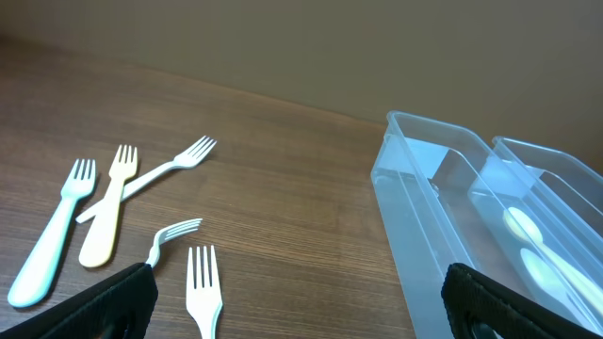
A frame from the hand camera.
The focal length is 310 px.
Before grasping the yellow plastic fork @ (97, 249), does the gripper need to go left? Yes
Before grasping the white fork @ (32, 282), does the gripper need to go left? Yes
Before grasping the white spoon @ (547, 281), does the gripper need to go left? No
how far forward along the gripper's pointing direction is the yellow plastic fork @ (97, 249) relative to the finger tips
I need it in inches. About 4.9 in
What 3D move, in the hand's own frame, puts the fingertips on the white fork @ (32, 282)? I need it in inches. Left by 7.5 in / down by 3.7 in / forward by 3.4 in
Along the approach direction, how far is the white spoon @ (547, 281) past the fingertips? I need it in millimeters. About 175 mm
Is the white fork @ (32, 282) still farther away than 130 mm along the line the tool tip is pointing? No
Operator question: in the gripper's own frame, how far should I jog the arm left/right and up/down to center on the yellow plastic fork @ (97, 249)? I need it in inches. Left by 6.6 in / down by 3.8 in
